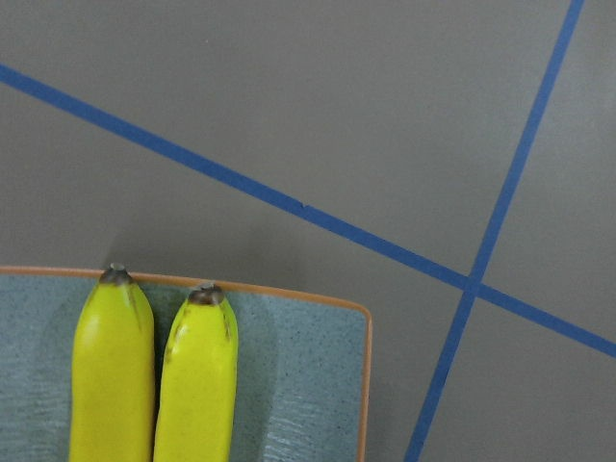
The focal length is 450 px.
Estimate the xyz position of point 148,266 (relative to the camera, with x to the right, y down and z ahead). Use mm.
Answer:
(-101, 21, 282)

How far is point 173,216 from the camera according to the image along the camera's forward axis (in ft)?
0.940

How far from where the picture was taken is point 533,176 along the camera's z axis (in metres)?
0.332

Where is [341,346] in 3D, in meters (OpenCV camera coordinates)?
(0.018, 0.061, 0.237)

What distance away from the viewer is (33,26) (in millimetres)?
279

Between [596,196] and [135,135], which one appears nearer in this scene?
[135,135]

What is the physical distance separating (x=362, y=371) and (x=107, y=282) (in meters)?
0.136

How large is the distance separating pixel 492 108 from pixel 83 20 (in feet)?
0.940

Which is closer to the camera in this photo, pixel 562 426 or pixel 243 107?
pixel 243 107

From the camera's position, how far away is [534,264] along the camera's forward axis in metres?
0.328

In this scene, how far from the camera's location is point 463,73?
32.7cm

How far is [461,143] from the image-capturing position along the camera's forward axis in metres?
0.323

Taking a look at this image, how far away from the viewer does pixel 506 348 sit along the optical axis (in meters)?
0.320

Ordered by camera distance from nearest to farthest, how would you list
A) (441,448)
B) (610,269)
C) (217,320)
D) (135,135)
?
1. (217,320)
2. (135,135)
3. (441,448)
4. (610,269)

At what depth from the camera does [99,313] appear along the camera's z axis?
0.207 meters

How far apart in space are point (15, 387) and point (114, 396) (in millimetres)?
54

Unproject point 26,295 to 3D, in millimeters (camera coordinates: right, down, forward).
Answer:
(-136, 30, 215)

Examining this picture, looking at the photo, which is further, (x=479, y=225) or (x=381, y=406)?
(x=479, y=225)

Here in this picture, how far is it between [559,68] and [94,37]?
334 mm

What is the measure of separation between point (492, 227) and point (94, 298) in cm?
26.2

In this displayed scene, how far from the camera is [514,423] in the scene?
0.317 m

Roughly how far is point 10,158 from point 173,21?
0.440 feet

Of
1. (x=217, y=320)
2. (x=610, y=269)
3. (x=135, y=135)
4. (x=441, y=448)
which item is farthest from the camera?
(x=610, y=269)
